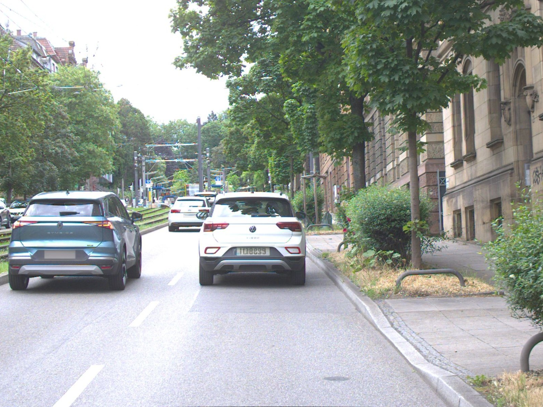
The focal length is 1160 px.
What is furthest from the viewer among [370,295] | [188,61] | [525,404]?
[188,61]

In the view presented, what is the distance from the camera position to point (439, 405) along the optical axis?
8.47 metres

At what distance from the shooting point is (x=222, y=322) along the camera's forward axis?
46.2 ft

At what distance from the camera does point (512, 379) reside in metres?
8.67

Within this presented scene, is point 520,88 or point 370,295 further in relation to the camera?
point 520,88

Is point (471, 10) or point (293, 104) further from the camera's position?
point (293, 104)

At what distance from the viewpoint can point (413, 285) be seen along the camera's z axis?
1538 cm

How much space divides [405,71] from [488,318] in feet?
12.6

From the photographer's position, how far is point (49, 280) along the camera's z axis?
16.9 metres

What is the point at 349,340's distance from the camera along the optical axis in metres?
12.3

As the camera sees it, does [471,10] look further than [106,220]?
No

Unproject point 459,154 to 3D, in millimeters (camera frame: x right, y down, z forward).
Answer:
(4905, -1270, 30395)

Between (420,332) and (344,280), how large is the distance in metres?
7.24

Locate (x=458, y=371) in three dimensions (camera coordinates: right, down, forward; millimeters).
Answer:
(1532, 1364, 9537)

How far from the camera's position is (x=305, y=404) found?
857 cm

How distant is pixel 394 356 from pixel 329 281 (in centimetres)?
950

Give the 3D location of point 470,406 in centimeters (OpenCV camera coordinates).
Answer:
(133, 135, 778)

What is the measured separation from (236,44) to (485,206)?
7071 mm

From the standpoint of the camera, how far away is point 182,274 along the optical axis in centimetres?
2226

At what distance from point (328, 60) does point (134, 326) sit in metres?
12.5

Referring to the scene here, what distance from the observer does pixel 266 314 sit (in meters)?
15.1

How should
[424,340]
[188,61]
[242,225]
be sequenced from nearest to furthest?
[424,340]
[242,225]
[188,61]

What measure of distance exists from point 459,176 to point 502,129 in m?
5.59
